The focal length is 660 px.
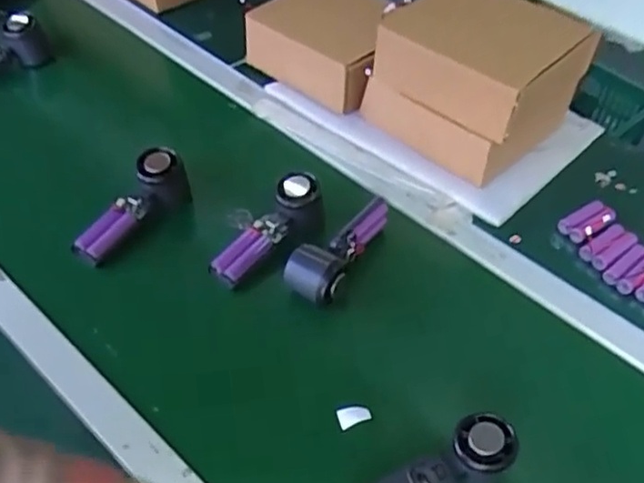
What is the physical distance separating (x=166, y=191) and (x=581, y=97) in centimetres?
116.3

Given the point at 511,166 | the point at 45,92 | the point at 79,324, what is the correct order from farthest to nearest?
1. the point at 45,92
2. the point at 511,166
3. the point at 79,324

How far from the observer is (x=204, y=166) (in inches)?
39.99

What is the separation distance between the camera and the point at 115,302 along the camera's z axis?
0.720 metres

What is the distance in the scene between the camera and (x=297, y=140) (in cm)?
89.9

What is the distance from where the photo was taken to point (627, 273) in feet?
2.417

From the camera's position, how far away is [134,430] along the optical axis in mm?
600

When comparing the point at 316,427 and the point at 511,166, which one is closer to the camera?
the point at 316,427

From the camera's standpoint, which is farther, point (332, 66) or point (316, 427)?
point (332, 66)

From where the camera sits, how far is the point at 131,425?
0.602m

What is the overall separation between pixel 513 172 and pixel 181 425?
0.530 m

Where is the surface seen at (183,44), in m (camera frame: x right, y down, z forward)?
(-0.210, -0.295, 1.051)

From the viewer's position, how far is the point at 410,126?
853mm

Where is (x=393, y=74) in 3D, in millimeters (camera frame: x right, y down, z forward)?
(89, -204, 845)

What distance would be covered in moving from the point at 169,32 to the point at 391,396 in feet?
2.223

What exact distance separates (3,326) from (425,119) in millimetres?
538

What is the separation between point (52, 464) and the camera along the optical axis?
34.1 centimetres

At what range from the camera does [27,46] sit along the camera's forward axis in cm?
100.4

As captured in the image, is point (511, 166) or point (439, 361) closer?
point (439, 361)

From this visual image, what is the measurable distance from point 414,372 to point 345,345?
88 millimetres

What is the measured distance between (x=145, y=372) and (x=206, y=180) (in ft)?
1.250

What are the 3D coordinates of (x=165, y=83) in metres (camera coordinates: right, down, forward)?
(-0.240, -0.238, 1.056)

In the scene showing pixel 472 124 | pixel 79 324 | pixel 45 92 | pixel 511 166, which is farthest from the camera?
pixel 45 92
